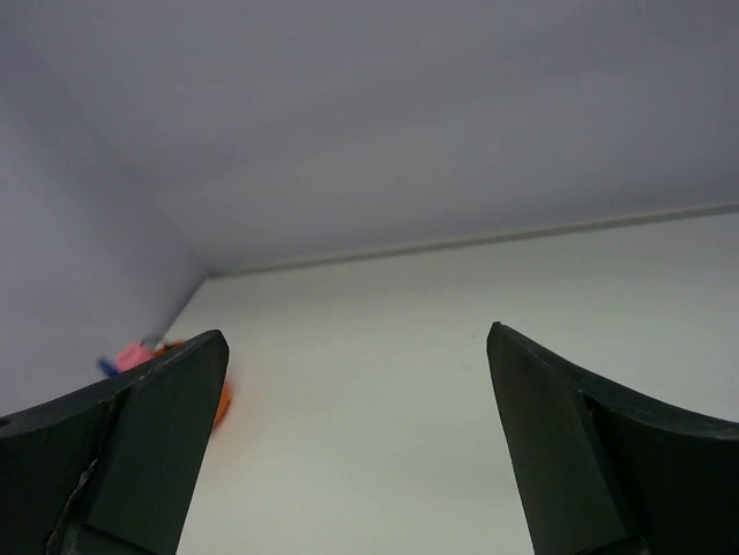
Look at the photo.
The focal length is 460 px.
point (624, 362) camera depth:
0.505 m
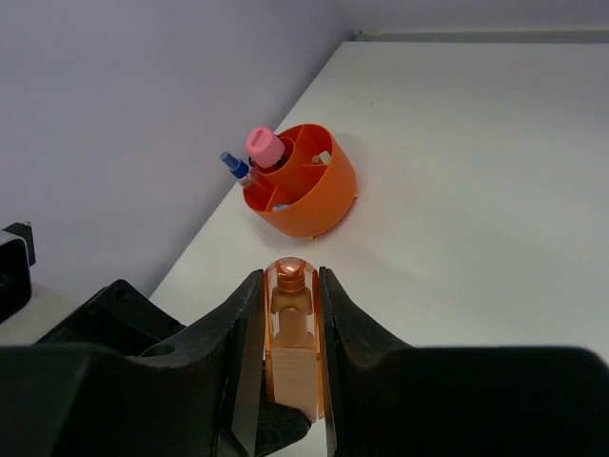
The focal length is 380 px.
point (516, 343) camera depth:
0.347 m
